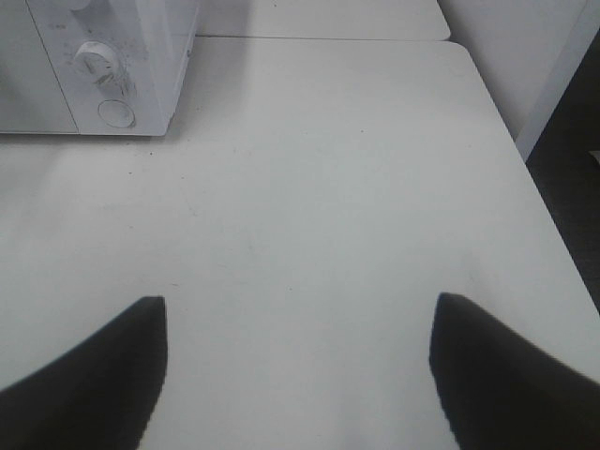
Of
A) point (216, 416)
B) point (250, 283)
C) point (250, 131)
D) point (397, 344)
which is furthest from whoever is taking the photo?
point (250, 131)

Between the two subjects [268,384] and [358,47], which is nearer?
[268,384]

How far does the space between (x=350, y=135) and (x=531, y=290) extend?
252 mm

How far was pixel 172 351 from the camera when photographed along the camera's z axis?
0.36 m

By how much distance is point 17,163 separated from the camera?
0.50 m

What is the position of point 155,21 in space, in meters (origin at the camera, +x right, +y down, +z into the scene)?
(-0.141, -0.182, 0.462)

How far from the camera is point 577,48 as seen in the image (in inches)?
19.61

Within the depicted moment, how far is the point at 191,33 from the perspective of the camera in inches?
25.11

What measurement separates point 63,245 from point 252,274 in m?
0.18

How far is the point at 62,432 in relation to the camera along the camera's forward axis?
0.07 m

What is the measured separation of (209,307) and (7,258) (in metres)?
0.19

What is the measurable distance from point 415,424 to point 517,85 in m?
0.43

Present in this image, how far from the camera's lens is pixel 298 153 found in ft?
1.72

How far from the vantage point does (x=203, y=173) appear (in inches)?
19.57

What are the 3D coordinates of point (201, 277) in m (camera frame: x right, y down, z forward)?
(-0.086, 0.062, 0.411)

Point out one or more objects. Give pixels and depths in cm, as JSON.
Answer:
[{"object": "microwave", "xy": [55, 84], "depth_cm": 46.4}]

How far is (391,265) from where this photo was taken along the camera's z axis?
1.386 feet

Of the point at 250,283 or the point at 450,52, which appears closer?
the point at 250,283
